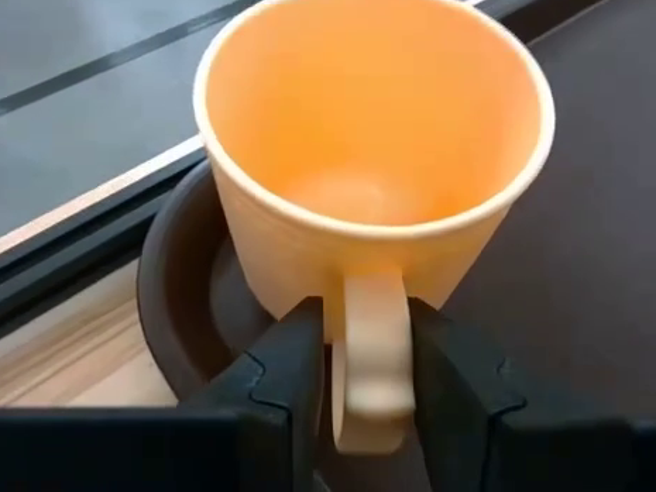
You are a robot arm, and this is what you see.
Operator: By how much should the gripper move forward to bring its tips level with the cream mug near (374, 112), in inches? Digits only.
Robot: 2.7
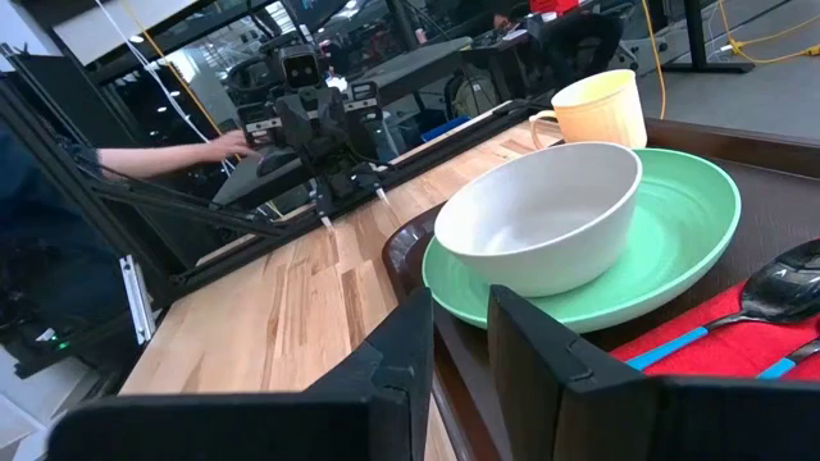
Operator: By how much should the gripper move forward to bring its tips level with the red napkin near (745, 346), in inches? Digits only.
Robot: 3.8
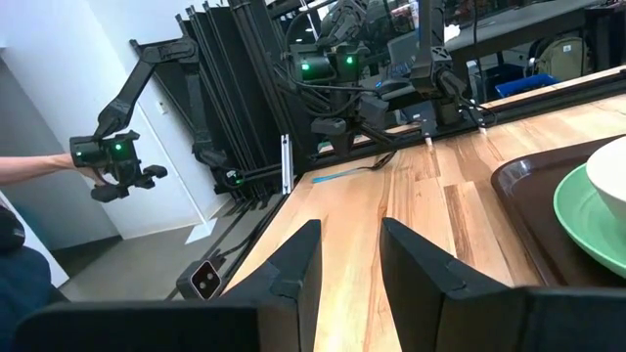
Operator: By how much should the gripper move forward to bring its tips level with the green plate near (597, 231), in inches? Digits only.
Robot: 6.2
